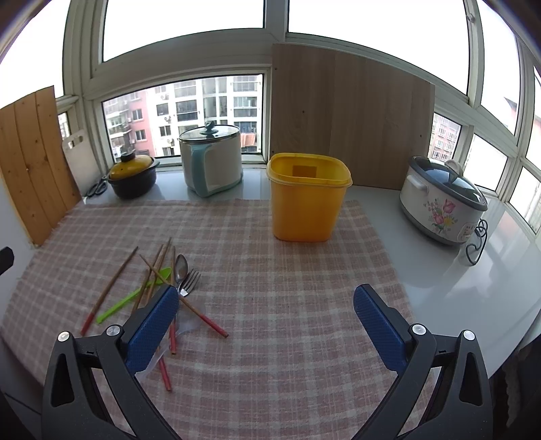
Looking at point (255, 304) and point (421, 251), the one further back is point (421, 251).
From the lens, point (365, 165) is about 57.7 cm away.
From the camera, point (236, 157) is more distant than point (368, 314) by 43.8 cm.
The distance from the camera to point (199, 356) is 22.9 cm.
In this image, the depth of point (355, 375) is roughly 20.5 cm.
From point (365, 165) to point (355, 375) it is 56.9 cm.
